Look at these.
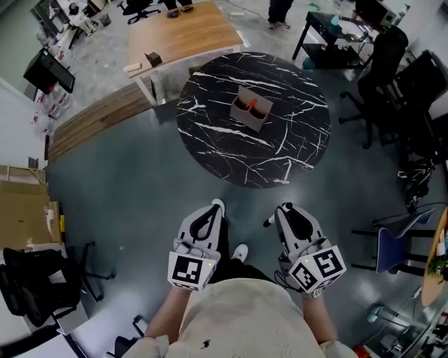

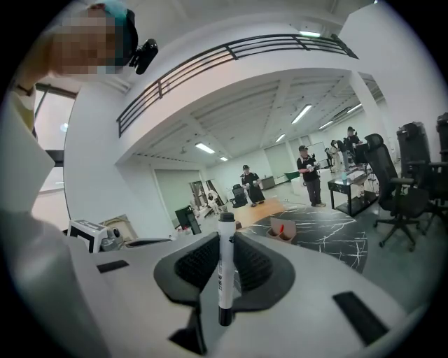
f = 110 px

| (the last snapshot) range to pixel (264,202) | 2.27 m |
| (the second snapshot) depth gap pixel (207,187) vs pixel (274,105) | 3.30 m |
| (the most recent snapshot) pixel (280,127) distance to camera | 4.20 m |
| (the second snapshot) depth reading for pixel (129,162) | 2.33 m |
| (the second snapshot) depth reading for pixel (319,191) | 2.36 m |
